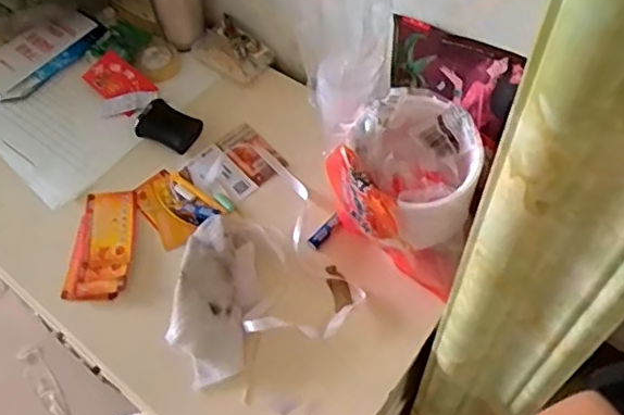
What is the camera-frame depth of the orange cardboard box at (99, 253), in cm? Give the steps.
Edges: (119, 191), (90, 301)
Real size across the view ≈ 12.1 cm
Size in pixels = √((119 - 90)² + (301 - 191)²) = 114 px
Focal length ≈ 620 px
Distance from the camera = focal length × real size / size in pixels = 620 × 12.1 / 114 = 65.8 cm
